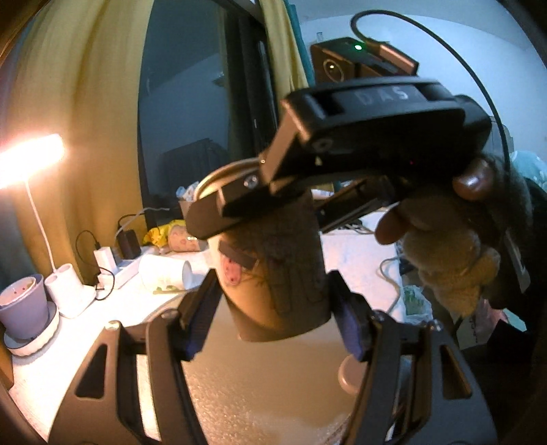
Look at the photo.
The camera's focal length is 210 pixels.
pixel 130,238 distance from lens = 16.7 inches.
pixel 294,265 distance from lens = 3.5 inches.
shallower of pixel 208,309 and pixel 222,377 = Pixel 208,309.
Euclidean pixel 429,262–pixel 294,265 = 3.2 inches.
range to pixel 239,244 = 3.5 inches.
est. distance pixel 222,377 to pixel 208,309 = 5.3 inches.
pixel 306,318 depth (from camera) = 3.4 inches.
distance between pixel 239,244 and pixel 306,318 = 1.8 inches.
